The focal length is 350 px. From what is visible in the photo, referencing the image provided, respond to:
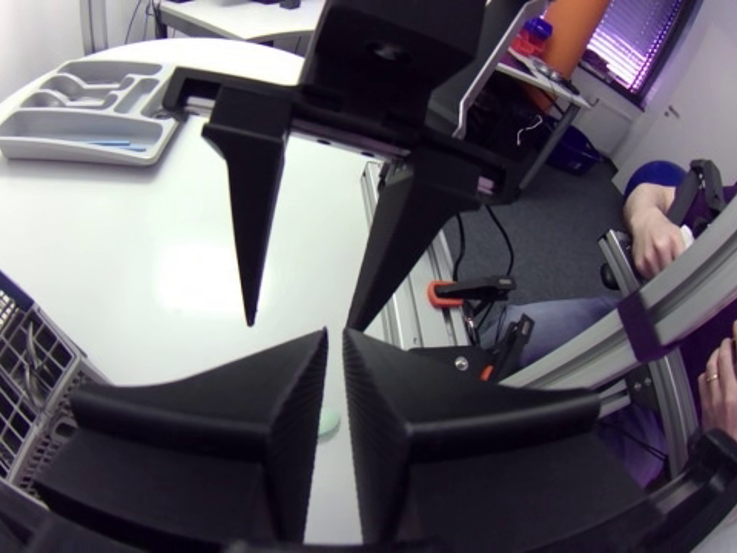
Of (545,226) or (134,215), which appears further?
(545,226)

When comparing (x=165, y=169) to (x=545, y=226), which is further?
(x=545, y=226)

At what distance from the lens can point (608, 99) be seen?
2.229 meters

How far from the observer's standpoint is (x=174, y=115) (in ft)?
0.403

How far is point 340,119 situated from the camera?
12.3 centimetres

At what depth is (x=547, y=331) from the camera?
601 millimetres

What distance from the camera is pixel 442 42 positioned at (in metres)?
0.080

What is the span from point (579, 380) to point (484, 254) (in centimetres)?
145.0

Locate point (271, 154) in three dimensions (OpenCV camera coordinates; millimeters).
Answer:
(-34, -44, 115)

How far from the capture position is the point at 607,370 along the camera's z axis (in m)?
0.142

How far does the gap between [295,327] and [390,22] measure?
313 mm

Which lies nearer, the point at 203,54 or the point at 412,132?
the point at 412,132

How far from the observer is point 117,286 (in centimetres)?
30.6

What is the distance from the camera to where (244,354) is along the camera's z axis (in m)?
0.320

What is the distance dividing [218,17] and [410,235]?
1.119 meters

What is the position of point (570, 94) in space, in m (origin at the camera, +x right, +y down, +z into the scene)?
(1.020, -0.858, 1.330)

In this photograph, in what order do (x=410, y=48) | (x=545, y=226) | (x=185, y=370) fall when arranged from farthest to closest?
1. (x=545, y=226)
2. (x=185, y=370)
3. (x=410, y=48)

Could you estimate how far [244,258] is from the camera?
0.130 meters

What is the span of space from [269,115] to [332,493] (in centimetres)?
30.2

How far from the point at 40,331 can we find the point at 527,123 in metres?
1.795

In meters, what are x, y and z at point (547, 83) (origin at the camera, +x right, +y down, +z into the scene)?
(0.862, -0.869, 1.289)

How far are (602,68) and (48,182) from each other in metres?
3.393

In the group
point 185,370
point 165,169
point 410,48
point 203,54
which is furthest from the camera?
point 203,54
